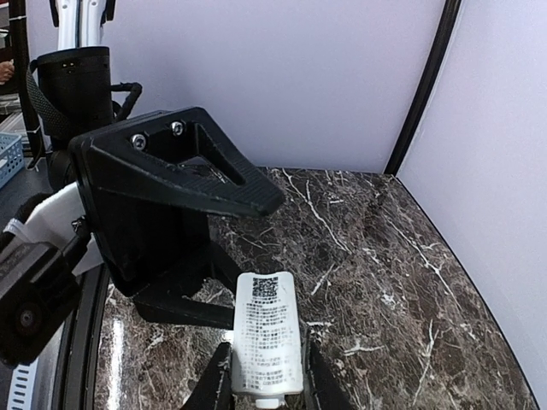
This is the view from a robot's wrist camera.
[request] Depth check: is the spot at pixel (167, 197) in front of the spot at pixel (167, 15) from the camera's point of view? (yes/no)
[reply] Yes
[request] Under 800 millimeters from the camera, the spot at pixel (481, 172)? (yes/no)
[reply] Yes
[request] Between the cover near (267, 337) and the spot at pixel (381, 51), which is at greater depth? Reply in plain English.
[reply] The spot at pixel (381, 51) is the more distant one.
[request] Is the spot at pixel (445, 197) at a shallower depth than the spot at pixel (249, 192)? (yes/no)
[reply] No
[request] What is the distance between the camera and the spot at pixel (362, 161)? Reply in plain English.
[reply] About 844 millimeters.
